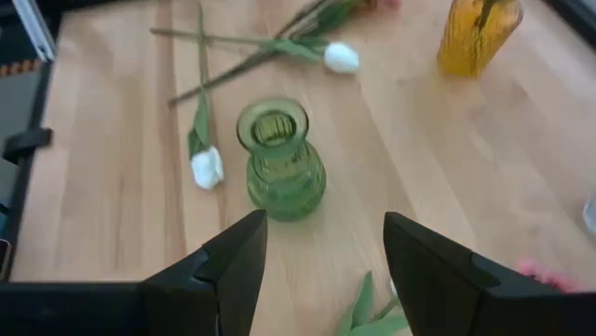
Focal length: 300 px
the white tulip at x=206, y=161 axial distance ahead of gripper: 21.4 cm
approach-axis distance from the fingertips to the green vase at x=286, y=180: 12.9 cm
the green vase at x=286, y=180 sideways distance from gripper: Left by 2.1 cm
